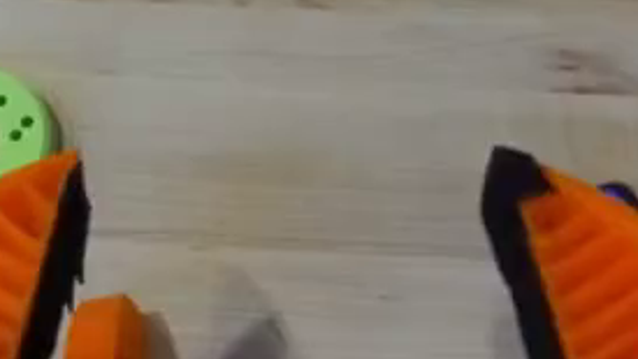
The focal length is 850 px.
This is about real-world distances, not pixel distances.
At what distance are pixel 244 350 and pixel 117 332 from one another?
7.4cm

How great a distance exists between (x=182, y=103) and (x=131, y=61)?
0.04m

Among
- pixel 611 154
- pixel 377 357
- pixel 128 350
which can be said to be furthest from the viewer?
pixel 611 154

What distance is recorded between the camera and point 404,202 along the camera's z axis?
1.380 feet

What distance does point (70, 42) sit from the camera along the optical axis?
449mm

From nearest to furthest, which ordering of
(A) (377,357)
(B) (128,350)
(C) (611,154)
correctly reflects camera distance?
1. (B) (128,350)
2. (A) (377,357)
3. (C) (611,154)

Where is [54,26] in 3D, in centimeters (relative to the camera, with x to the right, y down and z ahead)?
(-14.4, -8.4, 45.2)

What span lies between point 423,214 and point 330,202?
45mm

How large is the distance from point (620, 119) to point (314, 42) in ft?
0.53

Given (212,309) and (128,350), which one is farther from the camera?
(212,309)

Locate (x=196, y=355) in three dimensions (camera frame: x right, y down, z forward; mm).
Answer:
(-57, 81, 393)

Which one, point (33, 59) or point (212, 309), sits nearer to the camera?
point (212, 309)

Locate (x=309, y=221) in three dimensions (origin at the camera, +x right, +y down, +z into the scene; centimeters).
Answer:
(-0.5, 2.0, 41.6)

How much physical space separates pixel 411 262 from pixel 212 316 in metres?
0.10

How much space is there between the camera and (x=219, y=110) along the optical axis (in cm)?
43.6

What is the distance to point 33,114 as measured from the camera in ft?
1.35

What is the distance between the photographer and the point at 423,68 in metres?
0.45

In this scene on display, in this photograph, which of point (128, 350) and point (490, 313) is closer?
point (128, 350)

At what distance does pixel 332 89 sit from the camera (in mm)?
442

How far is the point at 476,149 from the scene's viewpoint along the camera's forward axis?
1.414 ft

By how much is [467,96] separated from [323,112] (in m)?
0.07

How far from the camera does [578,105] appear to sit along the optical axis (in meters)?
0.44

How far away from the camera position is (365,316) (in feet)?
1.31
